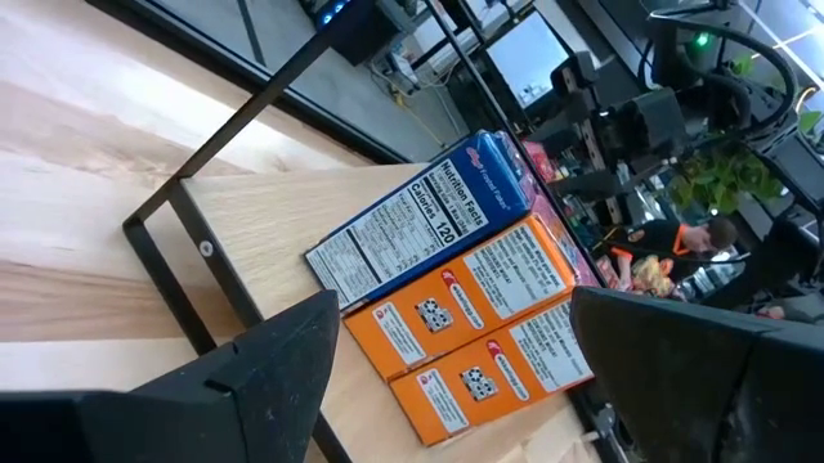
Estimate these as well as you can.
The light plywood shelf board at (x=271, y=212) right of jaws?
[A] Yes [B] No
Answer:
[B] No
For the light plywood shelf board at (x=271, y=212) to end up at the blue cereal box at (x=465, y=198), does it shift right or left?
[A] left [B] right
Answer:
[B] right
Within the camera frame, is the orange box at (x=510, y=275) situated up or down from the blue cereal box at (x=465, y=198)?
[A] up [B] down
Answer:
[B] down
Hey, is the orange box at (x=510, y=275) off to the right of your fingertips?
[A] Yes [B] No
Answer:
[A] Yes
